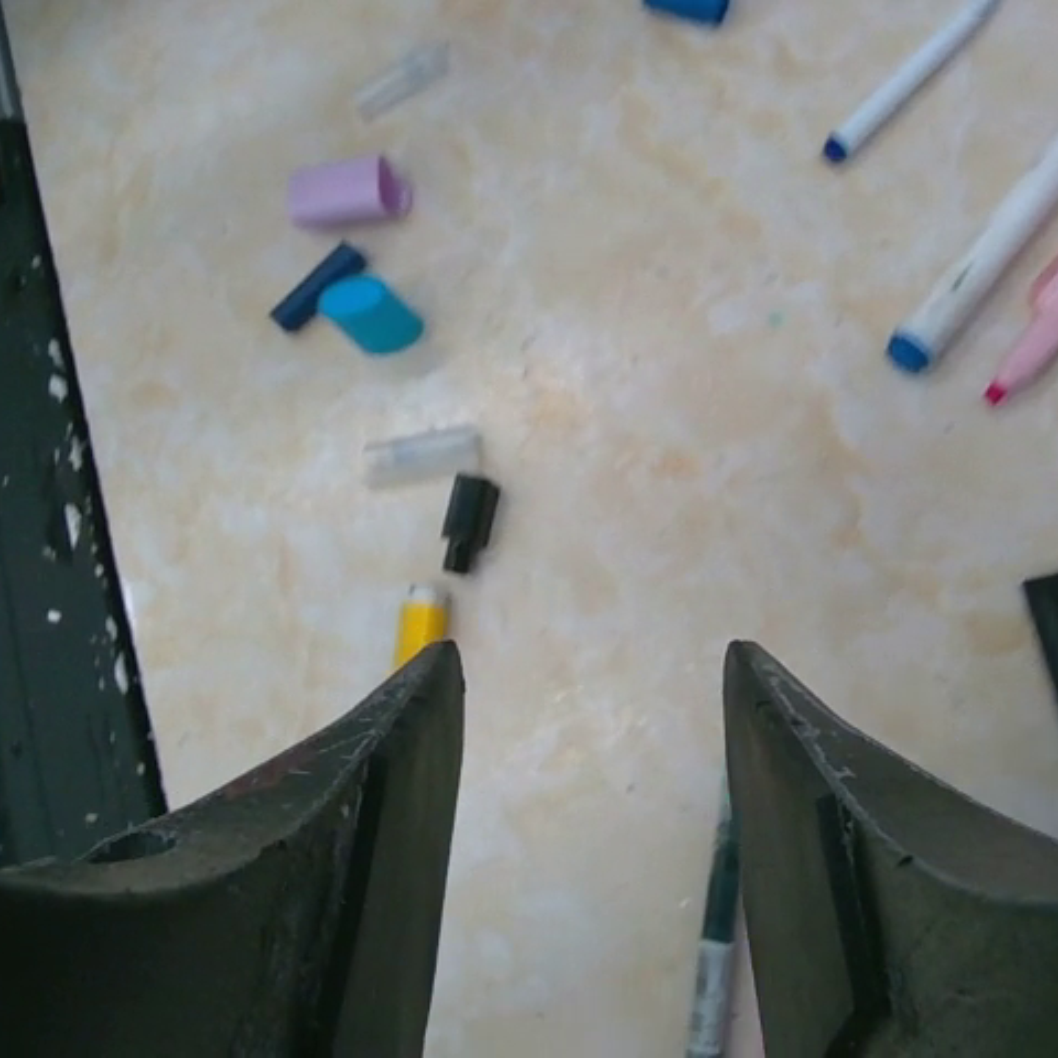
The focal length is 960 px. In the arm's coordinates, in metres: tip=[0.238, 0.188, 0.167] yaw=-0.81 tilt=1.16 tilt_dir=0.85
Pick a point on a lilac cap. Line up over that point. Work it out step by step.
Lilac cap: pixel (342, 192)
Spot straight below the gripper: (701, 740)
Gap right in the image ≈ -0.129 m
Gap up in the image ≈ 0.200 m
Image right, in the arm's axes = (cos(yaw), sin(yaw)) = (cos(-0.81), sin(-0.81)) = (0.689, -0.724)
Image up, in the arm's axes = (-sin(yaw), cos(yaw)) = (0.724, 0.689)
Move = gap right · image right + gap up · image up = -0.129 · (0.689, -0.724) + 0.200 · (0.724, 0.689) = (0.056, 0.231) m
New position = tip + move = (0.238, 0.188) + (0.056, 0.231) = (0.294, 0.419) m
Distance to move = √(0.056² + 0.231²) = 0.238 m
Lined up before the move (within 0.02 m)? 0.238 ≥ 0.02, so no
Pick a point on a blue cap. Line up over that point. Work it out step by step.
Blue cap: pixel (362, 307)
Spot straight below the gripper: (701, 740)
Gap right in the image ≈ -0.110 m
Gap up in the image ≈ 0.144 m
Image right, in the arm's axes = (cos(yaw), sin(yaw)) = (cos(-0.81), sin(-0.81)) = (0.689, -0.724)
Image up, in the arm's axes = (-sin(yaw), cos(yaw)) = (0.724, 0.689)
Move = gap right · image right + gap up · image up = -0.110 · (0.689, -0.724) + 0.144 · (0.724, 0.689) = (0.028, 0.179) m
New position = tip + move = (0.238, 0.188) + (0.028, 0.179) = (0.266, 0.367) m
Distance to move = √(0.028² + 0.179²) = 0.181 m
Lined up before the move (within 0.02 m)? 0.181 ≥ 0.02, so no
